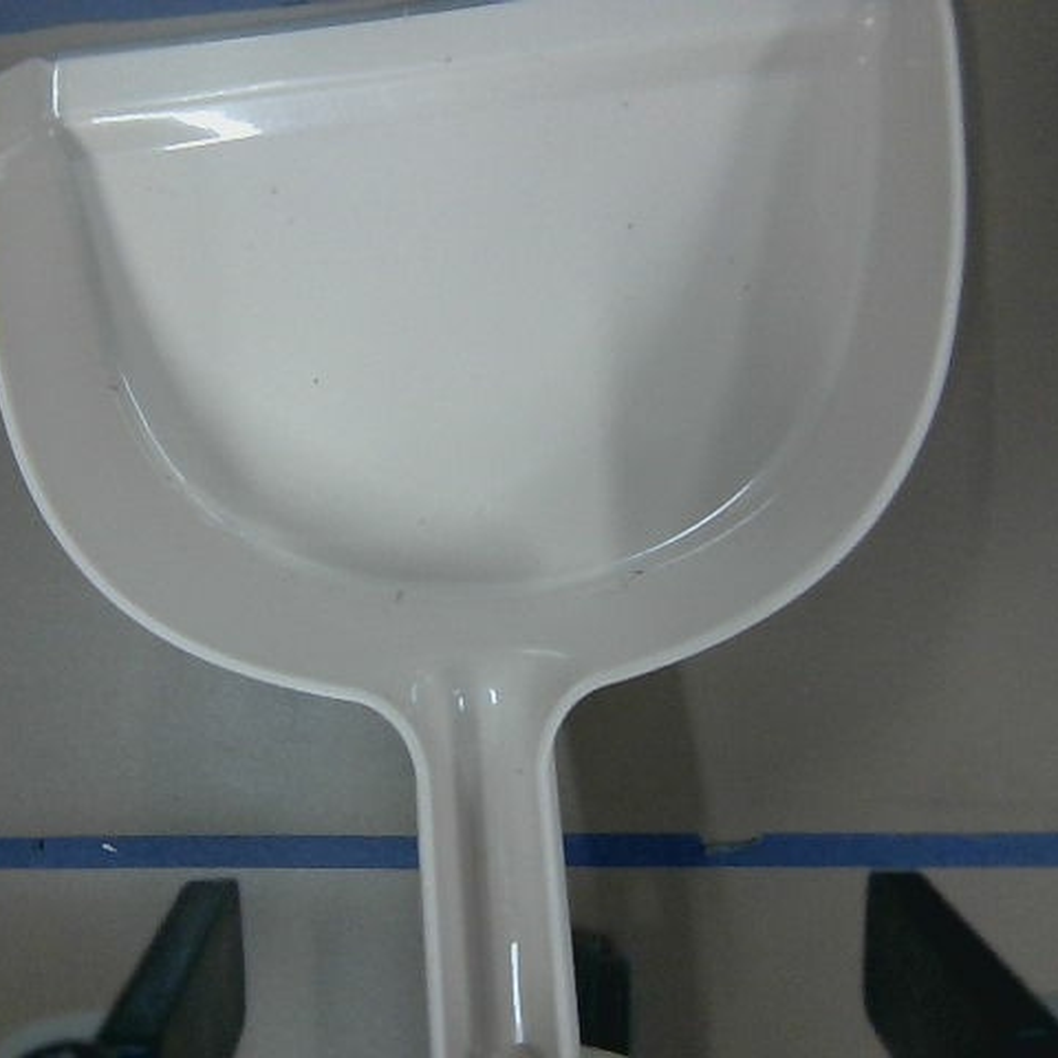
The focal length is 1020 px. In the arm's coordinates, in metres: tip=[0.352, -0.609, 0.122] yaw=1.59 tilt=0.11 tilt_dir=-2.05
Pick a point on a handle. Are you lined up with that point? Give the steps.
Handle: at (481, 732)
Spot straight below the gripper: (558, 792)
Gap right in the picture ~ -0.017 m
Gap up in the picture ~ 0.012 m
Picture right, in the arm's axes = (cos(yaw), sin(yaw)) = (cos(1.59), sin(1.59)) = (-0.019, 1.000)
Picture up, in the arm's axes = (-sin(yaw), cos(yaw)) = (-1.000, -0.019)
Move = gap right * picture right + gap up * picture up = -0.017 * (-0.019, 1.000) + 0.012 * (-1.000, -0.019) = (-0.012, -0.017) m
Target = tip + move = (0.352, -0.609) + (-0.012, -0.017) = (0.340, -0.626) m
Distance to move = sqrt((-0.012)**2 + (-0.017)**2) = 0.021 m
Lined up (within 0.02 m)? 0.021 >= 0.02, so no
